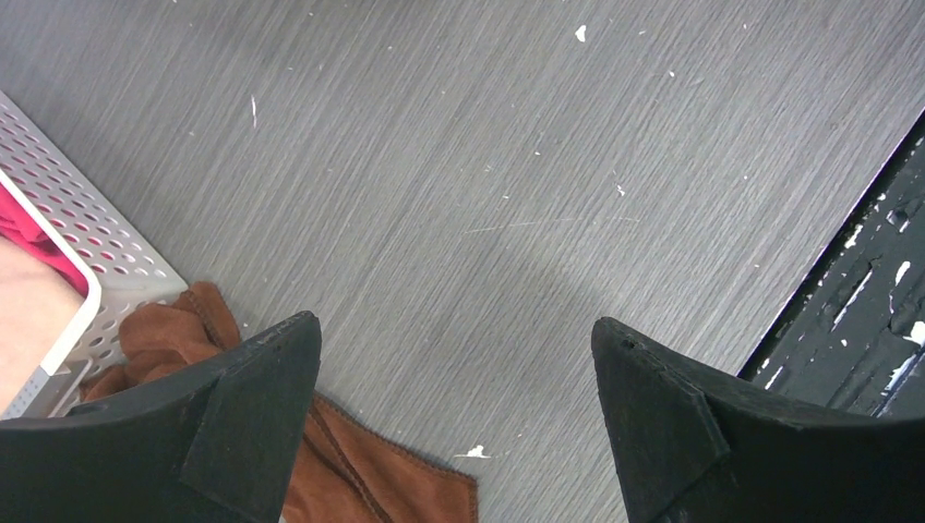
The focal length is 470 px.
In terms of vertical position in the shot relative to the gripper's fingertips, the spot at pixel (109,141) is further up.
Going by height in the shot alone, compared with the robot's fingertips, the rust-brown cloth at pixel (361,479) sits lower.
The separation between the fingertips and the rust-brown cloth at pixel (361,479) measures 20.5 centimetres.
